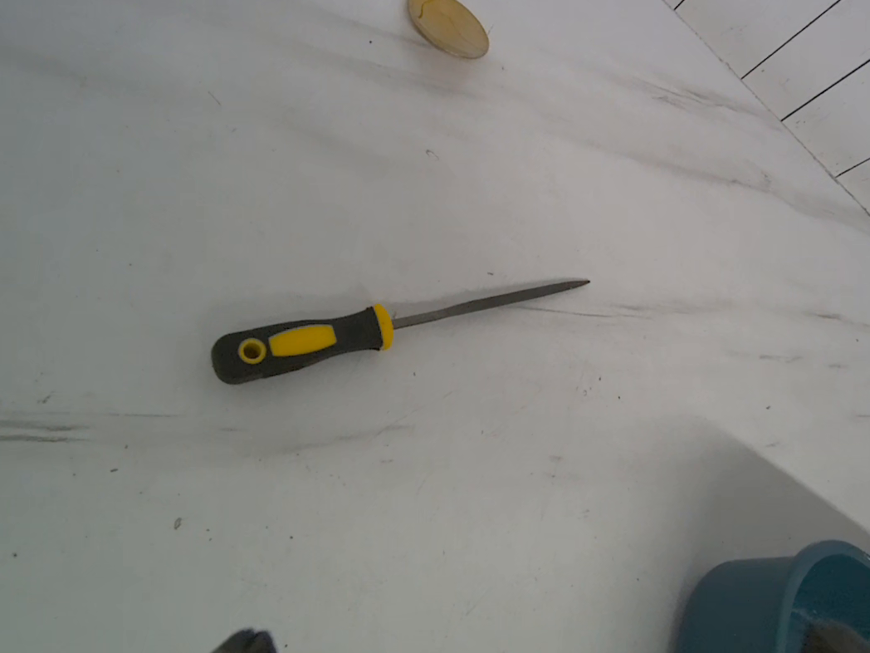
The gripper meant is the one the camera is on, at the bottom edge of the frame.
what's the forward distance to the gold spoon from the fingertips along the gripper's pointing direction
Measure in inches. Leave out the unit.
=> 9.7
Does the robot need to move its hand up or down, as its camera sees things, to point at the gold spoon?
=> up
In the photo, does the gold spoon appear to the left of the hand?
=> Yes
